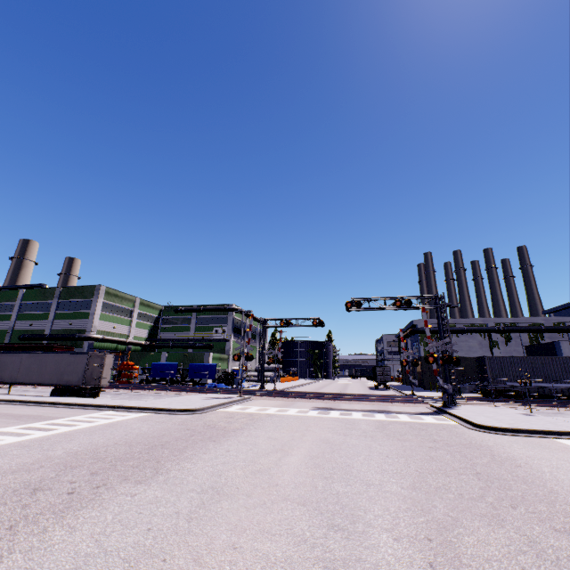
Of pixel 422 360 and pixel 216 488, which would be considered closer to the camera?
pixel 216 488

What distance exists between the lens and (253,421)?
15.0m

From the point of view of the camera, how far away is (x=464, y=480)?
7.36 m

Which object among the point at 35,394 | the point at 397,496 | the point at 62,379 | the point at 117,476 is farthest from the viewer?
the point at 35,394

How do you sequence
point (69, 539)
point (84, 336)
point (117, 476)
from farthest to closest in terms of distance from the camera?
1. point (84, 336)
2. point (117, 476)
3. point (69, 539)

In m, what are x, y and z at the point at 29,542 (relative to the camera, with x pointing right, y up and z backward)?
(-3.93, -3.97, -4.39)

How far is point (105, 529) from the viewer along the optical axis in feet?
15.7

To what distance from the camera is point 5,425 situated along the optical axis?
12828 mm

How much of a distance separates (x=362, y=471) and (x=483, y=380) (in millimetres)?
27219

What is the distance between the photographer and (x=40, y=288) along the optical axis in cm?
4847

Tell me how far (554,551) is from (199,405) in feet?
58.9

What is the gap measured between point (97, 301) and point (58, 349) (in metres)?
8.83

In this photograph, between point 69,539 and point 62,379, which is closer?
point 69,539

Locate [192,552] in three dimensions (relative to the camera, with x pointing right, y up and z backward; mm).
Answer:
(-1371, -3980, -4238)

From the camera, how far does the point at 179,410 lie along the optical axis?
1712 centimetres

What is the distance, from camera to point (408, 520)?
530 centimetres

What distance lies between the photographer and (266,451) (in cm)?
963

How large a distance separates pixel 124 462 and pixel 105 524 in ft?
12.0

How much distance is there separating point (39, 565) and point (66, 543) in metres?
0.50

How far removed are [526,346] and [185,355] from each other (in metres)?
51.9

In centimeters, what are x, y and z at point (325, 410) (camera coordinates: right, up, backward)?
(286, -884, -2014)

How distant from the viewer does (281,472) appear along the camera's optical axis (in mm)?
7648

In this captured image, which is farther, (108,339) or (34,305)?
(34,305)
